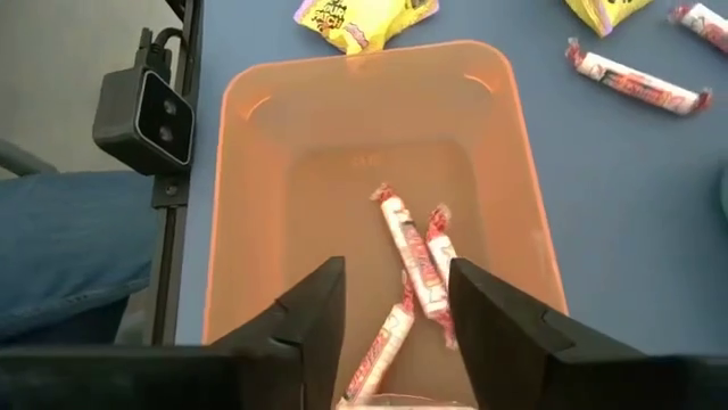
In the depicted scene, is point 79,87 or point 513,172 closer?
point 513,172

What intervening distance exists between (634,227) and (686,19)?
14.2 cm

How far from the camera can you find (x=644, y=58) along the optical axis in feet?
0.738

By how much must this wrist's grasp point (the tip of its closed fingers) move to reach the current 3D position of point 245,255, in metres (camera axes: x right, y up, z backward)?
(-0.065, -0.003, -0.052)

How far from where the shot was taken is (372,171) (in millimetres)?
215

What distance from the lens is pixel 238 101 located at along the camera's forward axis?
169 millimetres

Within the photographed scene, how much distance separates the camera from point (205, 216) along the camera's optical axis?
216 millimetres

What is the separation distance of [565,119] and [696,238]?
0.091 metres

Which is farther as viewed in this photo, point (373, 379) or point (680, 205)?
point (680, 205)

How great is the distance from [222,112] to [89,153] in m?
1.367

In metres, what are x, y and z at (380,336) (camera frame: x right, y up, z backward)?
(0.006, -0.059, -0.169)

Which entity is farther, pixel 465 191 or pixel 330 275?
pixel 465 191

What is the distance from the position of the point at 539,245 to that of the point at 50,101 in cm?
171.9

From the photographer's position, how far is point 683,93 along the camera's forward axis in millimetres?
203

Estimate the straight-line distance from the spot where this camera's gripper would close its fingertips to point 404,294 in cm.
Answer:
8.3

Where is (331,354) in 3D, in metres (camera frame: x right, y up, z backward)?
(-0.008, -0.033, -0.081)

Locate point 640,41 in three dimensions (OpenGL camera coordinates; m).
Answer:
(0.172, 0.104, -0.229)

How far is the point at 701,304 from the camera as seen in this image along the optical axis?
0.581ft

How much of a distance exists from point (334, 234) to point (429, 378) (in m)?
0.087

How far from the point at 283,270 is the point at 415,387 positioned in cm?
8.8

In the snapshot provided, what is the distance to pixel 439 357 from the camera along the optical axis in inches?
6.97

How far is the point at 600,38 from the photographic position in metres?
0.232

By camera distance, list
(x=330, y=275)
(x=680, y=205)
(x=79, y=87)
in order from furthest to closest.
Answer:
(x=79, y=87) → (x=680, y=205) → (x=330, y=275)

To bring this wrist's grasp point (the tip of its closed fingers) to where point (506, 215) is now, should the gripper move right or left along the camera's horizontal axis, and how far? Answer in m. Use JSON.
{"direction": "right", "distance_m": 0.052}

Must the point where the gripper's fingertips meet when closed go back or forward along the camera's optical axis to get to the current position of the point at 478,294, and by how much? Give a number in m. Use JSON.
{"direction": "back", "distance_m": 0.026}

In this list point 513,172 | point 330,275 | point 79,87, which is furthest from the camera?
point 79,87

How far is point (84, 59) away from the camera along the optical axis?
1.358 metres
